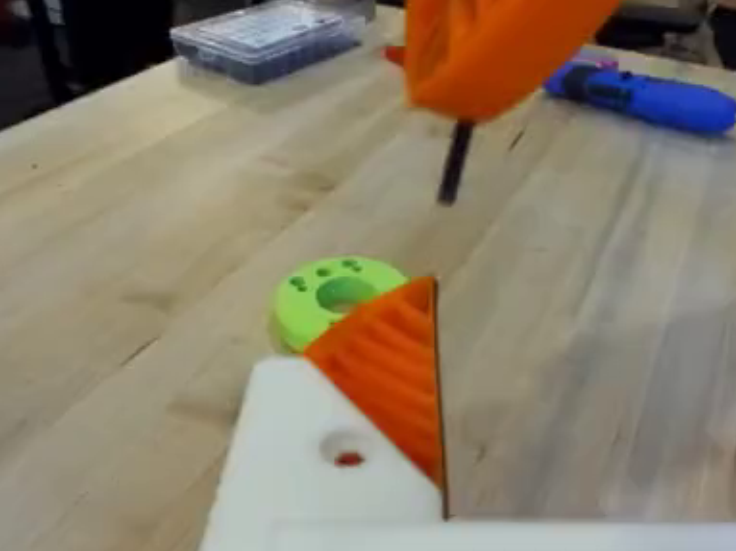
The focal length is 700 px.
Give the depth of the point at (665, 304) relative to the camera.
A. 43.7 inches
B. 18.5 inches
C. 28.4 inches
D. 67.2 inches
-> B. 18.5 inches
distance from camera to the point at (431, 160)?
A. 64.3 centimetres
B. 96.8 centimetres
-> A. 64.3 centimetres
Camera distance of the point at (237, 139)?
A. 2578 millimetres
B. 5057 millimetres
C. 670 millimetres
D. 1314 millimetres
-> C. 670 millimetres
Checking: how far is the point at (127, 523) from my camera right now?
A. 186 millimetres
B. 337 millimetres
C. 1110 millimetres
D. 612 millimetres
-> B. 337 millimetres
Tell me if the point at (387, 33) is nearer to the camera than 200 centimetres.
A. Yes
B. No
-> A. Yes
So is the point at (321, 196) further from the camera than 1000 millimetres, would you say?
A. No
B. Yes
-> A. No
